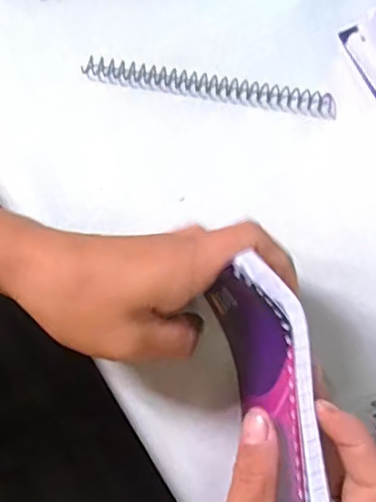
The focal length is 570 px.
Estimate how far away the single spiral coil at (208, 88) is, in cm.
35.8
